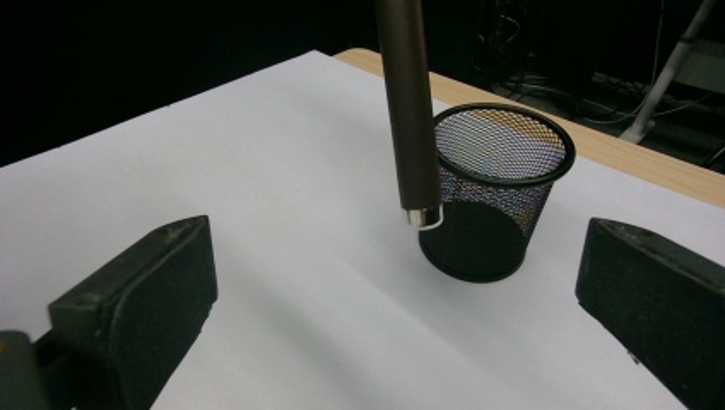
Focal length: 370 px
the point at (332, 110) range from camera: 45.6 cm
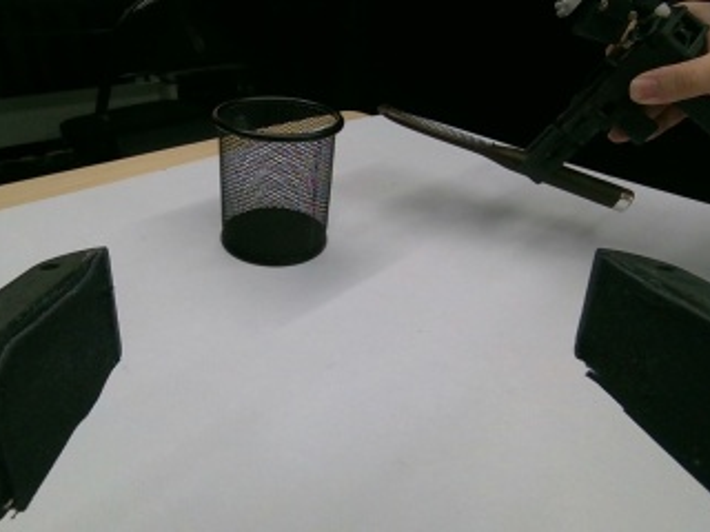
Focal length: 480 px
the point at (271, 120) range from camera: 36.1 cm
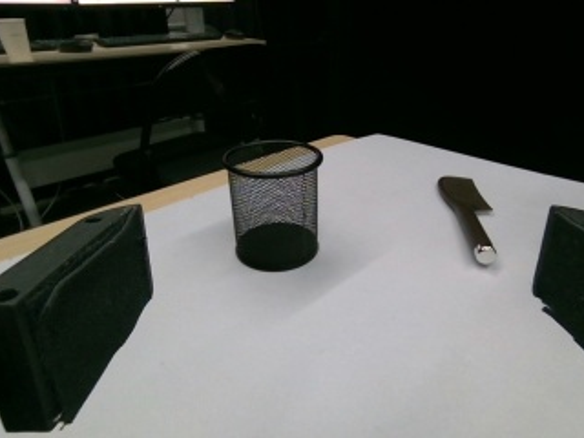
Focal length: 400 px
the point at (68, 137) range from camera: 193.3 cm
